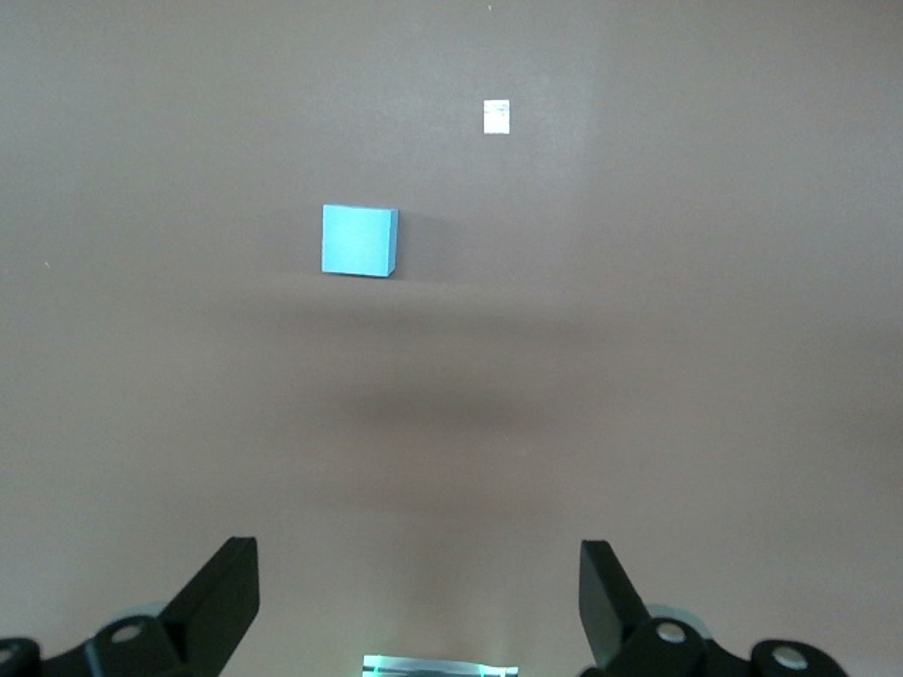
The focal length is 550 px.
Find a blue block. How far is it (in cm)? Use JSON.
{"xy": [359, 233], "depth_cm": 49.4}
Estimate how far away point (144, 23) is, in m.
0.506
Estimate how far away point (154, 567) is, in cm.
65.8
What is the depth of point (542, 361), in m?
0.588
